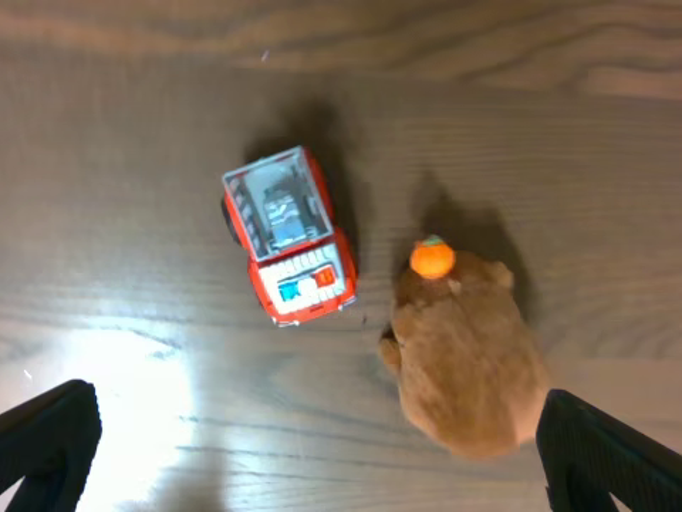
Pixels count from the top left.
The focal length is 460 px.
- If the picture were rotated 90 degrees clockwise, would the brown plush toy appear below or above the car?
1. above
2. below
- 2. below
- If a caption for this image read 'the car is on the left, the brown plush toy is on the right', would the caption contain an error?
1. yes
2. no
- 2. no
- Picture a shutter sliding down over the image from the top. Which gets covered first: the car or the brown plush toy?
1. the car
2. the brown plush toy
- 1. the car
